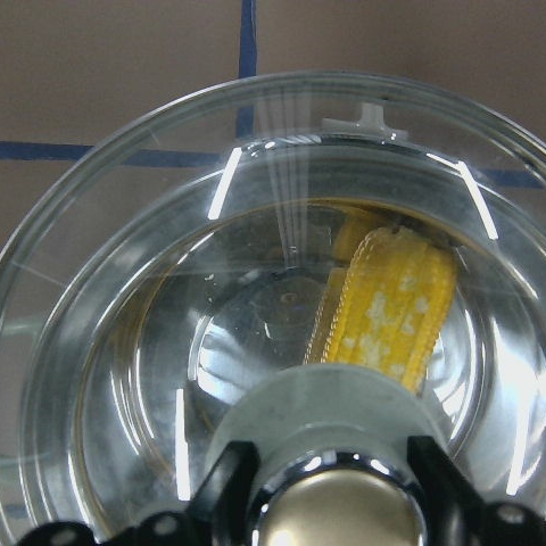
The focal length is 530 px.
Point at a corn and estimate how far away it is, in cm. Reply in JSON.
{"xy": [398, 283], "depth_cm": 23.8}
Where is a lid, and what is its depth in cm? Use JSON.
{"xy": [179, 315], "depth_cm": 27.9}
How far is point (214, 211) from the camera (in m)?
0.202
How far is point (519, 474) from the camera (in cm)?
24.0
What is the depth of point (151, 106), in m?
0.308
